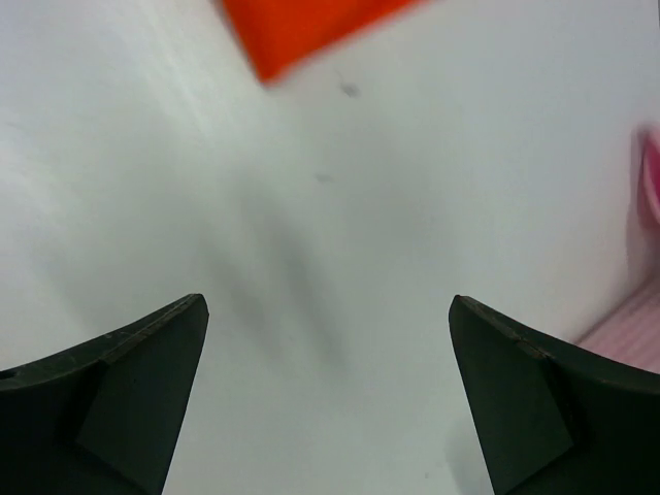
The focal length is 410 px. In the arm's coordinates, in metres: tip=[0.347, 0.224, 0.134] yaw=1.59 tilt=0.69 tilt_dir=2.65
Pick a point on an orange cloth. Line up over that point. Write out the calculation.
Orange cloth: at (281, 31)
Where the gripper would land: (253, 228)
Gap right in the picture ~ 0.020 m
Gap up in the picture ~ 0.120 m
Picture right, in the arm's axes = (cos(yaw), sin(yaw)) = (cos(1.59), sin(1.59)) = (-0.019, 1.000)
Picture up, in the arm's axes = (-sin(yaw), cos(yaw)) = (-1.000, -0.019)
Move = gap right * picture right + gap up * picture up = 0.020 * (-0.019, 1.000) + 0.120 * (-1.000, -0.019) = (-0.120, 0.018) m
Goal = tip + move = (0.347, 0.224) + (-0.120, 0.018) = (0.227, 0.242) m
Distance to move = sqrt((-0.120)**2 + 0.018**2) = 0.121 m
Lined up to begin with (within 0.02 m)? 0.121 >= 0.02, so no
